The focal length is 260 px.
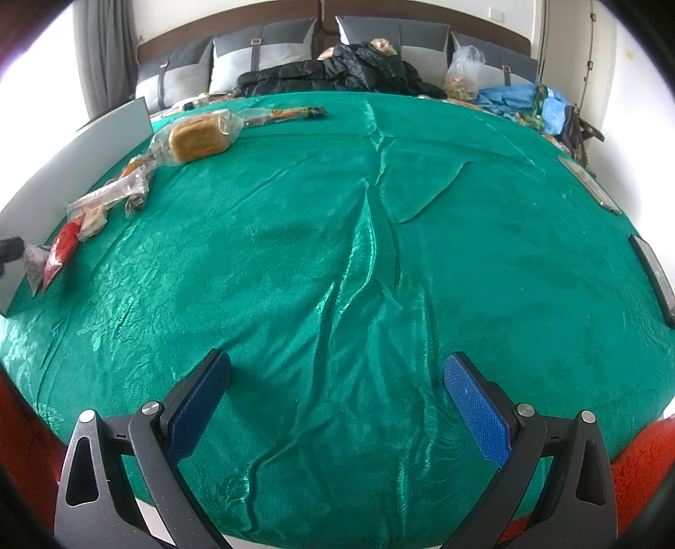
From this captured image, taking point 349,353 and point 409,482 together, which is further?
point 349,353

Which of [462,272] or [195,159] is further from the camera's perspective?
[195,159]

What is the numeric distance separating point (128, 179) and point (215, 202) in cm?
11.1

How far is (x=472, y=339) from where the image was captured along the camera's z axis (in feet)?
0.403

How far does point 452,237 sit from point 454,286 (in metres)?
0.045

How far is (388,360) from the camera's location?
0.118 metres

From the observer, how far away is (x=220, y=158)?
26.3 cm

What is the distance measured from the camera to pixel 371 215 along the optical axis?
7.28 inches

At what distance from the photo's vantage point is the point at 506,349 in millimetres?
118

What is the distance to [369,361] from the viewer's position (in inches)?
4.65

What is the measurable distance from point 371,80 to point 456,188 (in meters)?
0.849

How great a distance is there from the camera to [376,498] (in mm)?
78

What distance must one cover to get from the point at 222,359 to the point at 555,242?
10.57 inches

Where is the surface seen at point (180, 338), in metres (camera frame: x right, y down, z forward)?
(-0.084, 0.032, 0.123)

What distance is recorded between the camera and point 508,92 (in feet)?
2.783

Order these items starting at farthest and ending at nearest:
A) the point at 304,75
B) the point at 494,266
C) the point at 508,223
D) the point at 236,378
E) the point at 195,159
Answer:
the point at 304,75
the point at 195,159
the point at 508,223
the point at 494,266
the point at 236,378

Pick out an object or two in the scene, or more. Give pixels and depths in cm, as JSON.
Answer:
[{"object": "green tablecloth", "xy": [380, 254], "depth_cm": 16.0}, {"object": "black jacket", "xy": [338, 72], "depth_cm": 79.4}, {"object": "loaf", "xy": [198, 139], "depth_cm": 24.9}]

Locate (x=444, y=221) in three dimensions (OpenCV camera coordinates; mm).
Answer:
(83, -44, 182)
